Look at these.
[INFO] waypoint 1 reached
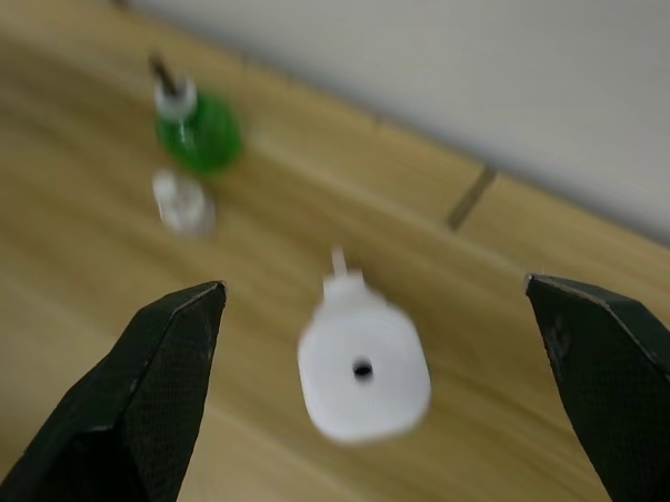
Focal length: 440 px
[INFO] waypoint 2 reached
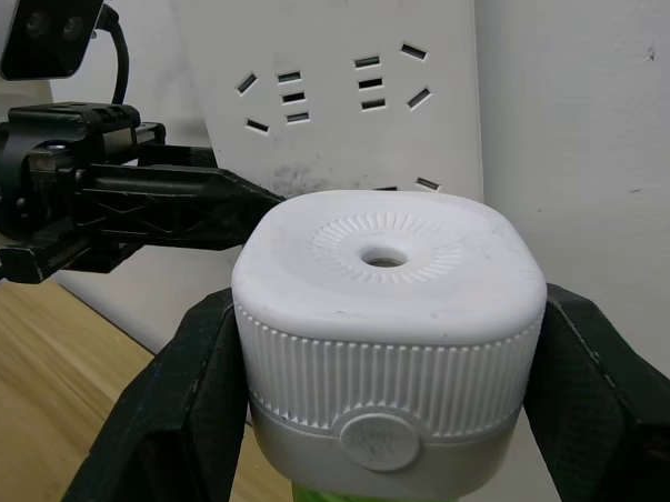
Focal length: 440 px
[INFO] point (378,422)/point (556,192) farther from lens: Point (556,192).
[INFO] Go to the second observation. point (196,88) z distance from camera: 12.6 cm.
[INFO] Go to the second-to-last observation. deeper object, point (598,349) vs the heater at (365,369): The heater at (365,369).
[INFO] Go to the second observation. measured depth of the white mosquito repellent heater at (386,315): 6.6 cm.
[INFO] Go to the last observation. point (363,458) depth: 7.3 cm.
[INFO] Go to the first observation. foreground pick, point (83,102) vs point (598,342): Point (598,342).
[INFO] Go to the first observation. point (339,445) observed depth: 21.8 cm.
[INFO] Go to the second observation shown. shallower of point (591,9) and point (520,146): Point (591,9).
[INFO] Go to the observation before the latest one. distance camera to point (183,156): 25.0 cm.
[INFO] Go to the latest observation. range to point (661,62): 13.1 cm.
